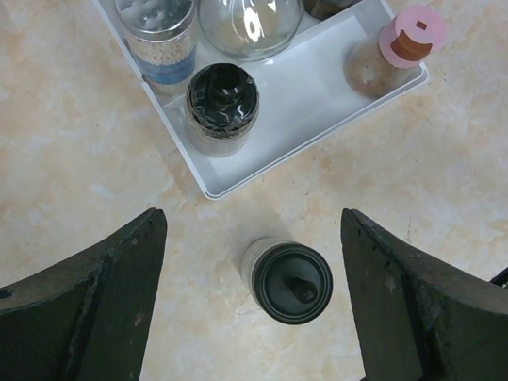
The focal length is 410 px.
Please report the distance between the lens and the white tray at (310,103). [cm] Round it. Depth: 45 cm.
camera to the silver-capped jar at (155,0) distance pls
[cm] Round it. I'd estimate 29 cm.
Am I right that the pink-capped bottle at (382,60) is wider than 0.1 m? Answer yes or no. no
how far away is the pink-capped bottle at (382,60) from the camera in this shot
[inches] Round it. It's roughly 15 in from the lens.
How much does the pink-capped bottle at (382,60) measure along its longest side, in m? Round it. 0.11 m or so.
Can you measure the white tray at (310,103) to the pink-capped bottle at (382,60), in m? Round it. Straight line: 0.09 m.
